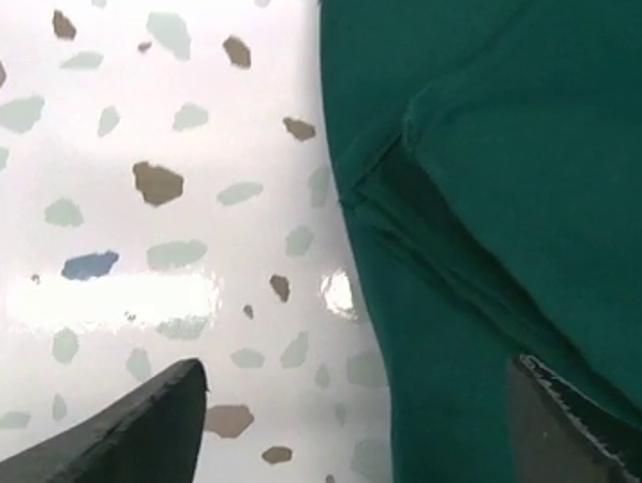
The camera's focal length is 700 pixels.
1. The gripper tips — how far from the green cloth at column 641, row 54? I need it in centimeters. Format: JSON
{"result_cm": 19.4}
